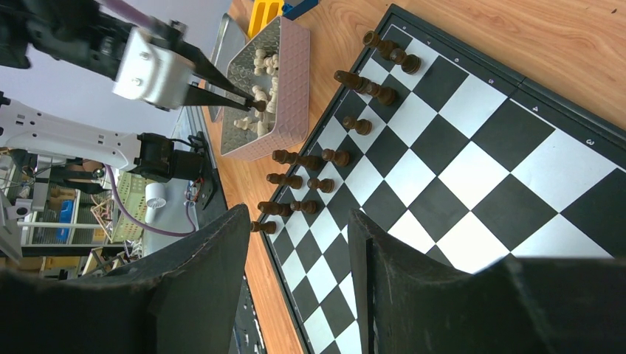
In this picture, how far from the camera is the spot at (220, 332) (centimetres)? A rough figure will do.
Approx. 10 cm

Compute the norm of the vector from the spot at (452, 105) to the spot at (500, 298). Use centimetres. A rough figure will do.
Approx. 24 cm

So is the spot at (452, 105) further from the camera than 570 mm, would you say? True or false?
False

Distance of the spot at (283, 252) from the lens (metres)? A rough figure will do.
Approx. 0.39 m

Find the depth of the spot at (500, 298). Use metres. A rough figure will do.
Approx. 0.03 m

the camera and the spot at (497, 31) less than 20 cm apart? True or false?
False

